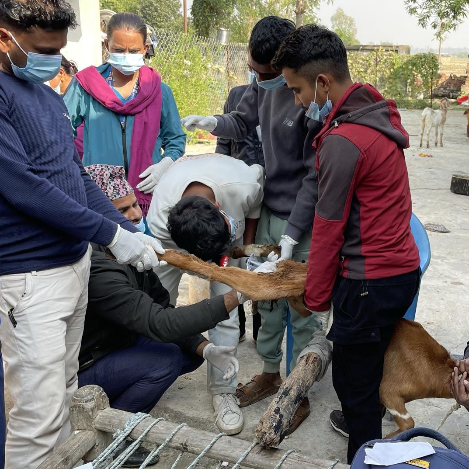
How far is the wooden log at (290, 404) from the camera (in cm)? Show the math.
Opposite edges: (316, 352), (263, 448)
Actual span ≈ 38.5 cm
Span in pixels = sqrt((316 - 263)^2 + (448 - 352)^2) = 110 px
Focal length ≈ 610 px
Depth = focal length * actual span / span in pixels = 610 * 38.5 / 110 = 213.5 cm
